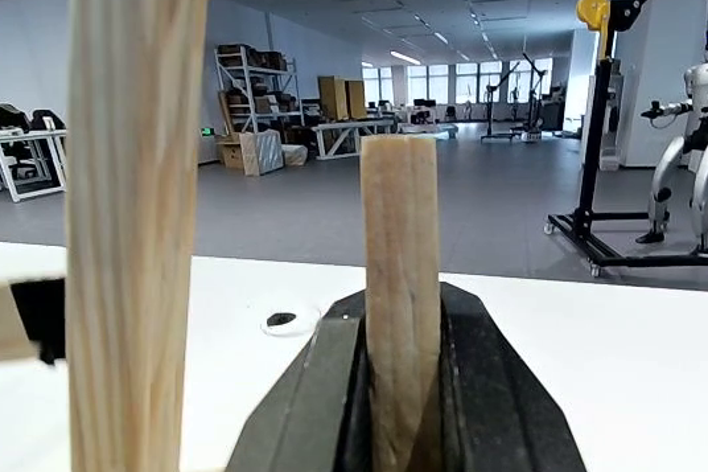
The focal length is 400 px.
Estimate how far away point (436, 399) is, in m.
0.069
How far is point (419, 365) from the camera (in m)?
0.069
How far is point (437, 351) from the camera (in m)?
0.070
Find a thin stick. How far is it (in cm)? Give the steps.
Location: (399, 163)
Opposite edges: (371, 355), (439, 353)
Apparent span = sqrt((439 - 371)^2 + (355 - 353)^2) = 68 px
True span: about 1.2 cm
Distance = focal length * true span / apparent span = 400 * 1.2 / 68 = 7.1 cm
